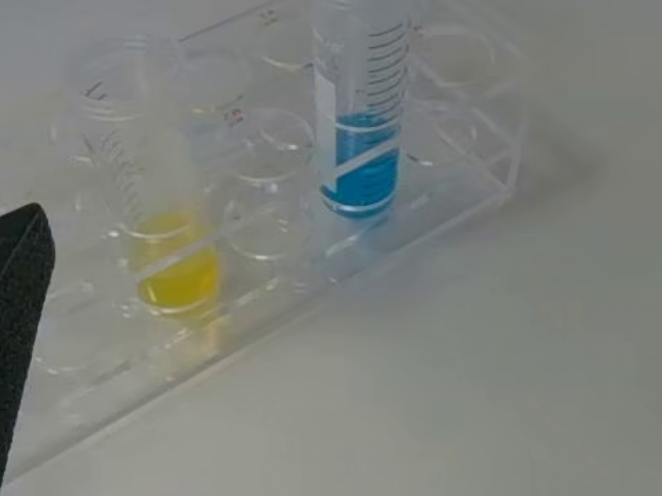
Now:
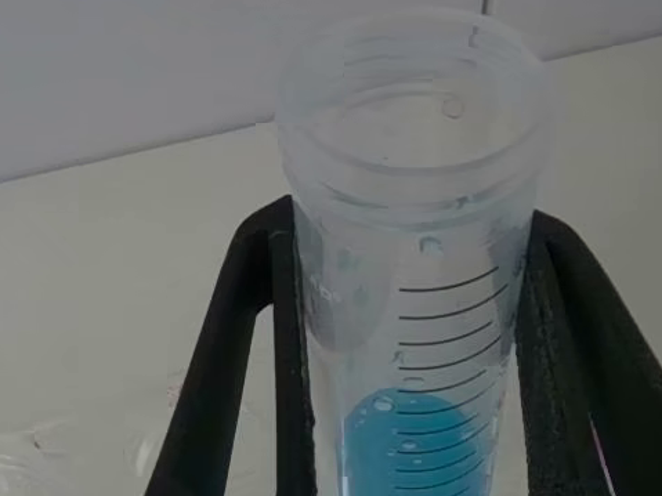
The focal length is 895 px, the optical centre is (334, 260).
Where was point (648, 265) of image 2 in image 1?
out of view
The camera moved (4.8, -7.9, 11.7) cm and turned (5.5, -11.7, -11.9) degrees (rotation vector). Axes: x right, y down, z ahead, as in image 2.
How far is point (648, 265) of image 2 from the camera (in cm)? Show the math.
Same point in image 1: out of view, so can't triangulate
Depth ≈ 32.5 cm
